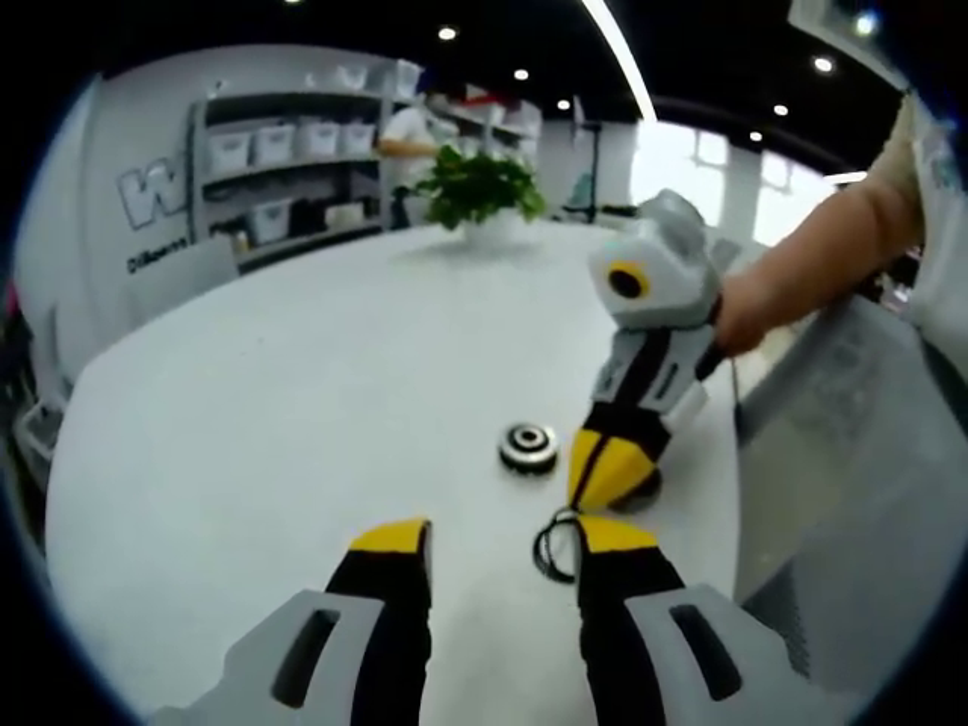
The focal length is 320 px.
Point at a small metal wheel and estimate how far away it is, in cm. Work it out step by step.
Position in the image: (525, 446)
Endpoints: (498, 449), (557, 449)
Apparent size = 557 - 498 = 59 px
Real size ≈ 4.1 cm
Depth = focal length × real size / apparent size = 320 × 4.1 / 59 = 22.2 cm
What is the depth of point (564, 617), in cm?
13.3
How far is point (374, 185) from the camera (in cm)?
242.7
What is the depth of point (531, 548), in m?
0.172
